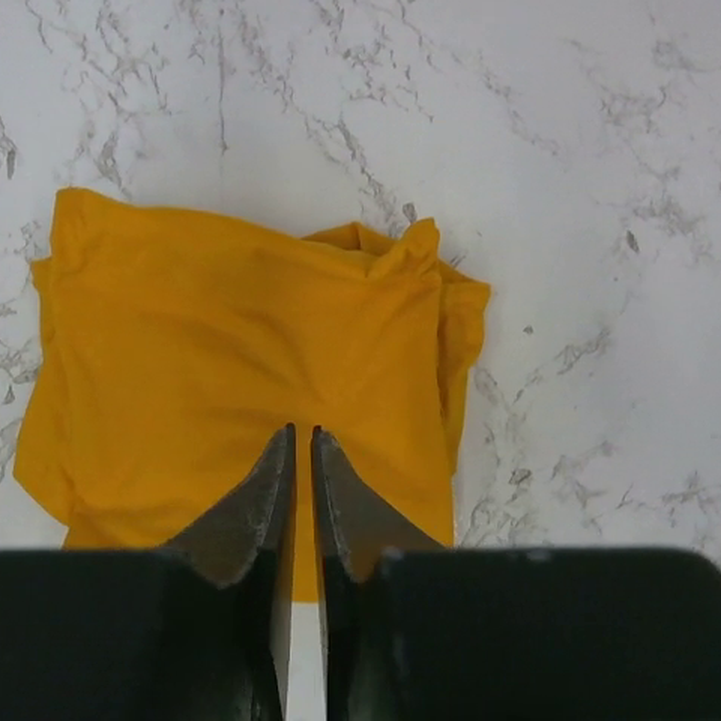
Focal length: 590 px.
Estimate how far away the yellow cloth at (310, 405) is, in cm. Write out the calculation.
Physical size: about 23.1 cm
Opposite edges: (38, 380), (461, 419)
Apparent size = sqrt((461 - 38)^2 + (419 - 380)^2) = 425 px
Distance = focal length * physical size / apparent size = 590 * 23.1 / 425 = 32.1 cm
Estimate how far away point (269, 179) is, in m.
0.354
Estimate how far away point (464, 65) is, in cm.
36.0
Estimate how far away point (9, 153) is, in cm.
36.7
